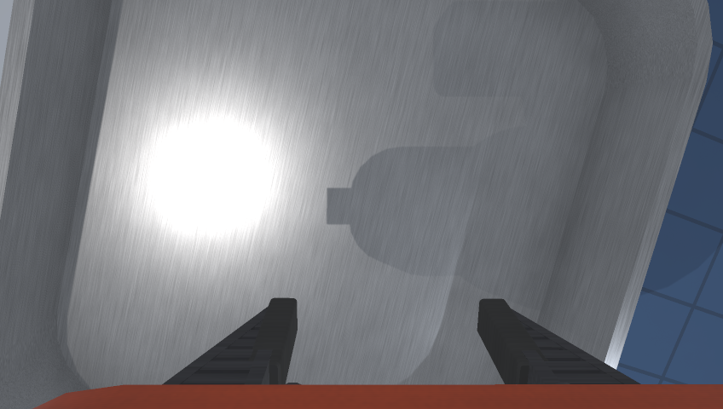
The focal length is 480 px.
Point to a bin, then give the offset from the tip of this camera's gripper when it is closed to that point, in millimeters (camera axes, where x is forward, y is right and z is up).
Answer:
(331,180), offset (159, -25, 43)

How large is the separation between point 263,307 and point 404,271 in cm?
8.9

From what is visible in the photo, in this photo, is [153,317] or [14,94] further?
[153,317]

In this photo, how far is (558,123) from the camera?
0.964 ft

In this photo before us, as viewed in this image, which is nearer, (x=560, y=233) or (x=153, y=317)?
(x=153, y=317)

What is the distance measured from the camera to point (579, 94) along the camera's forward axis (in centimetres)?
29.3

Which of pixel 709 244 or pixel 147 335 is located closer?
pixel 147 335

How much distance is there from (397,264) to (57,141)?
19.4 centimetres

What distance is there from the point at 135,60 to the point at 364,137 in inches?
5.24

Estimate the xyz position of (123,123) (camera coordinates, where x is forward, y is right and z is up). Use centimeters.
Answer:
(26.5, -13.3, 4.5)

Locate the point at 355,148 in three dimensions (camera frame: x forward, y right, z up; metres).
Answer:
(0.282, -0.003, 0.033)

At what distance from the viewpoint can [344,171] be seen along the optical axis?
0.928 feet

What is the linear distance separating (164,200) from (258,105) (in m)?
0.08

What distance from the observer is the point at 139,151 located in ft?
0.88

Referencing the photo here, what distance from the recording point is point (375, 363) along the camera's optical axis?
0.30 m

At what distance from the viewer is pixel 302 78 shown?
27.3 cm

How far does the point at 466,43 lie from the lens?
0.28 meters

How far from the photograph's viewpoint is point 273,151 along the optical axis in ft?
0.91
